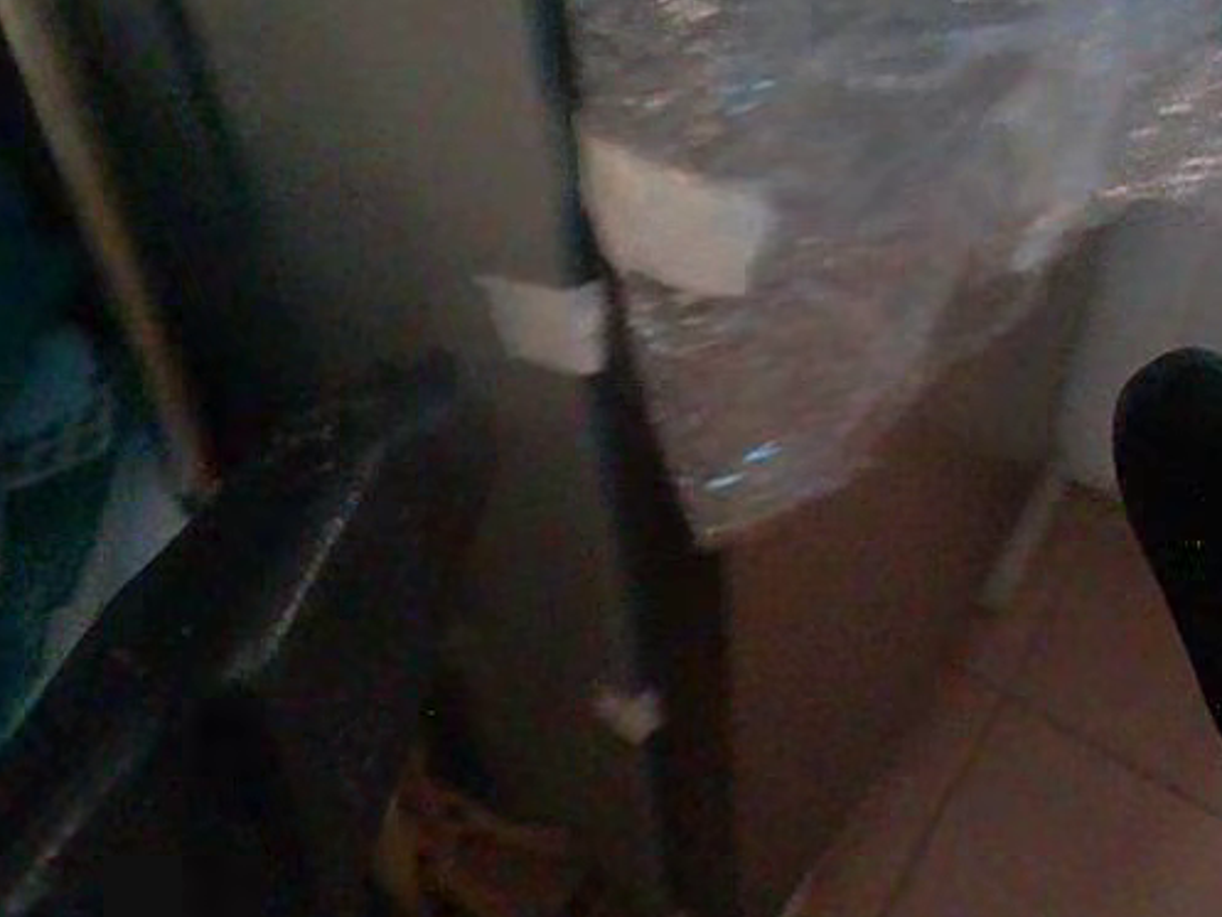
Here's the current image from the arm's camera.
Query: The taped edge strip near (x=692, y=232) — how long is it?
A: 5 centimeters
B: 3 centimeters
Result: A
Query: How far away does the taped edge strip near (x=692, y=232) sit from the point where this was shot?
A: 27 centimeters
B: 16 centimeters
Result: A
